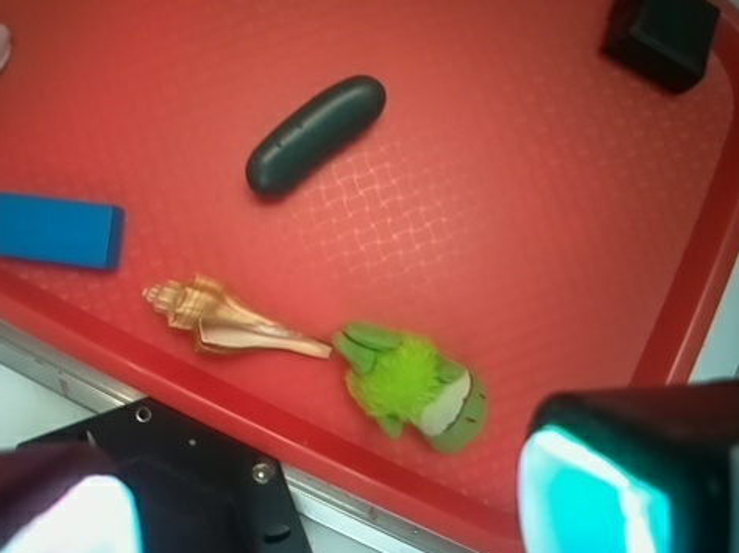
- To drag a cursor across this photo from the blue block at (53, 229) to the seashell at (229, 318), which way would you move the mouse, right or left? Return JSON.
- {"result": "right"}
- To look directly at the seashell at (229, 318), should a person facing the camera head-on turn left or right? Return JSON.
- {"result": "right"}
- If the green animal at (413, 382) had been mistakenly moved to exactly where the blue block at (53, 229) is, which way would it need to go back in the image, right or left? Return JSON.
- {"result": "right"}
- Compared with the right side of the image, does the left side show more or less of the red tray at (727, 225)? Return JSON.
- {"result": "less"}
